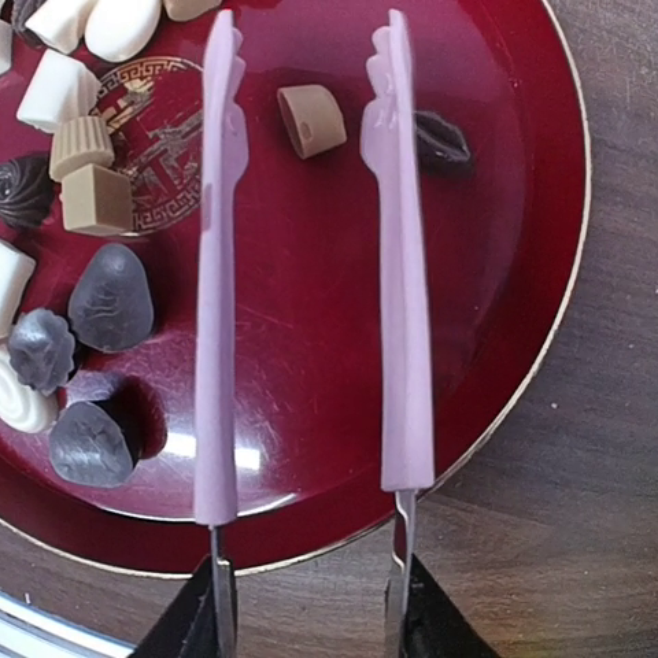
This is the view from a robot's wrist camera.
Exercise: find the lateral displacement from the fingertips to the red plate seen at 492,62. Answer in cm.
To be in line with the red plate seen at 492,62, the fingertips should slide 6.7cm right.
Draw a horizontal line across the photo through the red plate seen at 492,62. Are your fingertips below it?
Yes.
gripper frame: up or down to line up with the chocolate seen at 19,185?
To aim directly at the chocolate seen at 19,185, the end effector must shift, in its own frame, up.
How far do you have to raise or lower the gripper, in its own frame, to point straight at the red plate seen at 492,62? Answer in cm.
The up/down offset of the red plate seen at 492,62 from the tool axis, in gripper coordinates, is 11.8cm up.
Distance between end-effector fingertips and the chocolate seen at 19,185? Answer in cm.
The gap from the gripper tips to the chocolate seen at 19,185 is around 15.5cm.
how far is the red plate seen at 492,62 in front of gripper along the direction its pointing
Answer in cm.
The approach-axis offset between the TCP and the red plate seen at 492,62 is 10.6cm.
